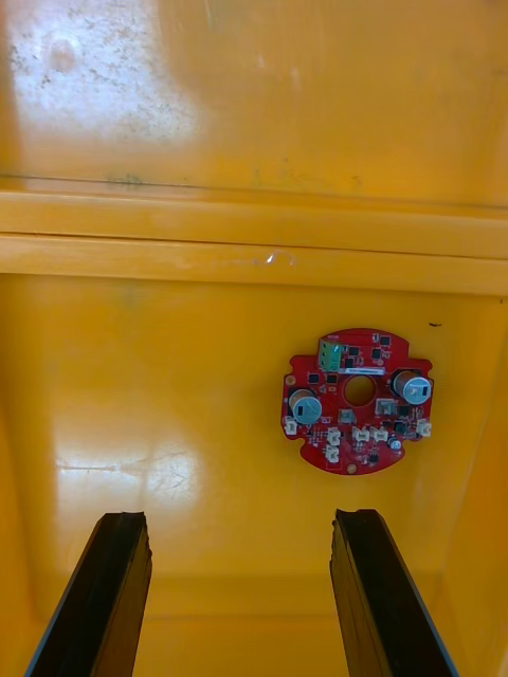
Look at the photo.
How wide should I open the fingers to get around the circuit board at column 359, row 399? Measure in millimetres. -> 90
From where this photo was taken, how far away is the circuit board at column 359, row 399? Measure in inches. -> 9.9
